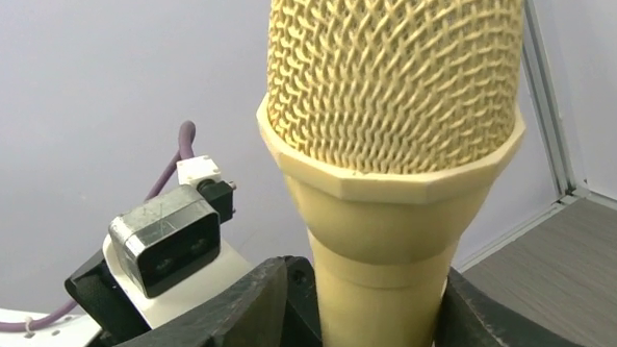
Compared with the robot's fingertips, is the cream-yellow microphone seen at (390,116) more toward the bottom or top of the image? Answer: top
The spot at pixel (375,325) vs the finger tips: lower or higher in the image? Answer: lower
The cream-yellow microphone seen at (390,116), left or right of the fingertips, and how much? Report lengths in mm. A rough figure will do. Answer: right by 7
